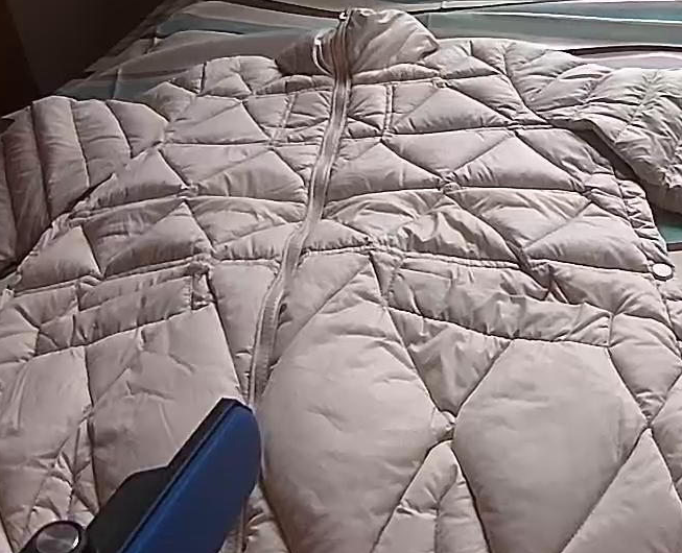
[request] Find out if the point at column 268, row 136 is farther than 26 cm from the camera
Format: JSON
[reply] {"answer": true}
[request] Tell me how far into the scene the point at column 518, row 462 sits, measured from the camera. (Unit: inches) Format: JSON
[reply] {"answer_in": 10.9}
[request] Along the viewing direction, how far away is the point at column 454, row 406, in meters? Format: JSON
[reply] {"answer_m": 0.321}
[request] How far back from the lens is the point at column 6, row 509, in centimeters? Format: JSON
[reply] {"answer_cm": 31.9}
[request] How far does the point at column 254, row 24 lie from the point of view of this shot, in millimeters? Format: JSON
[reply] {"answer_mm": 902}
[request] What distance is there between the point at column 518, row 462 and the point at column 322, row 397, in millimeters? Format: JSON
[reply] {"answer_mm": 100}
